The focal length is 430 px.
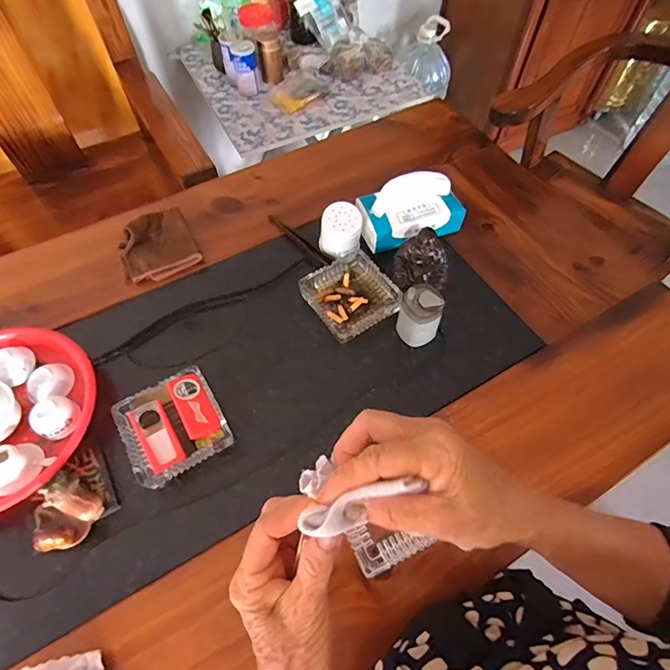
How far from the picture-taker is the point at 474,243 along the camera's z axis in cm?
73.3

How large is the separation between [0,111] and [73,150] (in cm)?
17.4

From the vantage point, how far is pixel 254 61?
3.805 ft

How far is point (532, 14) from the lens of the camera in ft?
4.501

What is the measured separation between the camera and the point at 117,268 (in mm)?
710

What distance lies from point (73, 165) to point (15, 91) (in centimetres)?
20.9

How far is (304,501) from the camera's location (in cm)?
27.6

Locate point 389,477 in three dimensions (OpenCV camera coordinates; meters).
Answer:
(0.031, 0.082, 0.248)

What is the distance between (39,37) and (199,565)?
145.9 cm

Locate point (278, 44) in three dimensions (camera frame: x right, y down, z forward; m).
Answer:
(-0.156, -0.794, 1.182)

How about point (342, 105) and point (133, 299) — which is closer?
point (133, 299)

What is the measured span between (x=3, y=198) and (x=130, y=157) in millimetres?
461

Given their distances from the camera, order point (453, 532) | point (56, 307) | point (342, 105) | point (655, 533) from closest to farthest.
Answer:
point (453, 532)
point (655, 533)
point (56, 307)
point (342, 105)

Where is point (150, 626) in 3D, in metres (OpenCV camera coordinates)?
(-0.200, 0.315, 0.467)

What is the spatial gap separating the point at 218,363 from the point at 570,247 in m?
0.595

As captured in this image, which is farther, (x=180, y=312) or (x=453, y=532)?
(x=180, y=312)

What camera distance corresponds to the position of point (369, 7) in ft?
5.277

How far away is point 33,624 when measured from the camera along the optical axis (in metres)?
0.470

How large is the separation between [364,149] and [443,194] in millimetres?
266

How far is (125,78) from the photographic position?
1.140 meters

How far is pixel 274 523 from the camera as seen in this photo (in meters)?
0.272

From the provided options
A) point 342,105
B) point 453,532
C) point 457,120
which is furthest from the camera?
point 342,105

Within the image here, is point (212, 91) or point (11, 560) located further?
point (212, 91)
